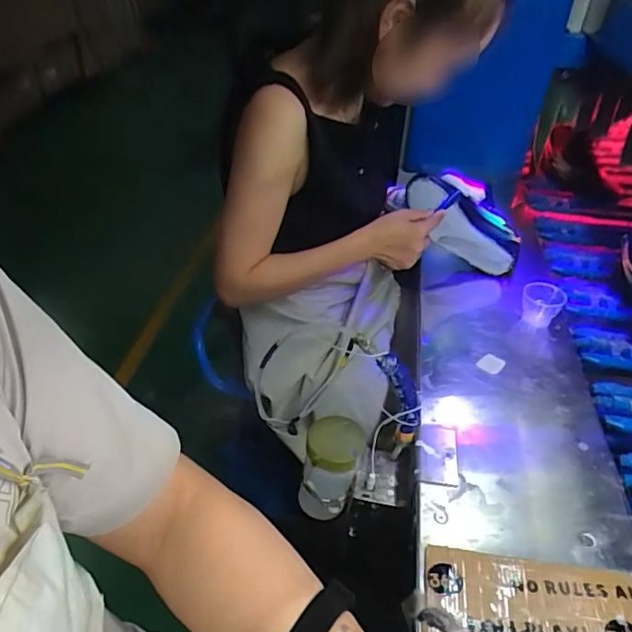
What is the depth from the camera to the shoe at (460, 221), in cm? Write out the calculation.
Edges: (412, 175), (511, 272)
Physical size parallel to the image plane ≈ 23.6 cm
Size in the image = √((511 − 412)² + (272 − 175)²) = 139 px
Focal length ≈ 530 px
Depth = focal length × physical size / size in the image = 530 × 23.6 / 139 = 90.0 cm
